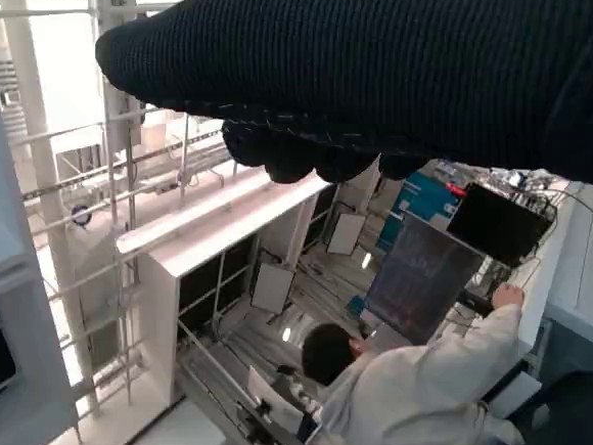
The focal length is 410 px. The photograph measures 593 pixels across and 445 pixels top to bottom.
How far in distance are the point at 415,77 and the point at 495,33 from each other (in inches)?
0.44

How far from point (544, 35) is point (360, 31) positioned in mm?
24

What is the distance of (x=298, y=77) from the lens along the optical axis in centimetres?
6.6

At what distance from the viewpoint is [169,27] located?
2.96 inches

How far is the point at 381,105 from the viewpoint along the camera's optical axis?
0.06 m

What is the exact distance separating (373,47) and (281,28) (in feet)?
0.05

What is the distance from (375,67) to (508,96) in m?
0.02

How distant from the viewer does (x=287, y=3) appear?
64 millimetres

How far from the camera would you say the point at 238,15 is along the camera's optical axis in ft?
0.22

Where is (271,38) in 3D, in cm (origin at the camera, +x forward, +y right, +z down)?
(6.6, -0.4, -3.0)

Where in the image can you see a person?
(413, 387)

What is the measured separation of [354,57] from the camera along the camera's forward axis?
0.203 ft

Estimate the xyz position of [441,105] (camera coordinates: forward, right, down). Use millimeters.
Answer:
(59, 21, -17)

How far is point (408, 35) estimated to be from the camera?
5.8 cm

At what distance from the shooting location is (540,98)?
0.173 feet
